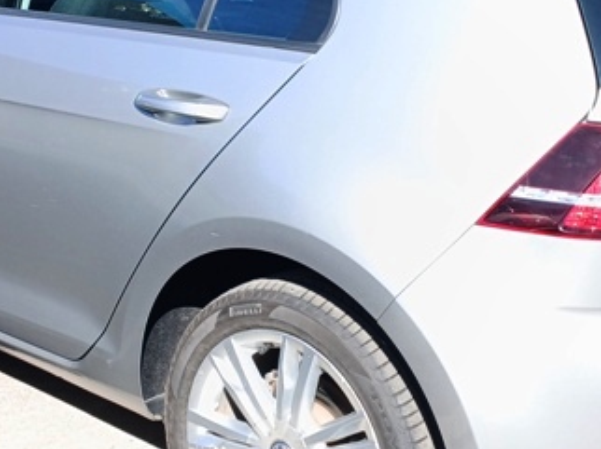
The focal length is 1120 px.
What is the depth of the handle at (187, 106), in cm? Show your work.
Opposite edges: (134, 100), (227, 114)
Real size ≈ 16.1 cm
Apparent size = √((227 - 134)² + (114 - 100)²) = 94 px
Depth = focal length × real size / apparent size = 1120 × 16.1 / 94 = 191.8 cm
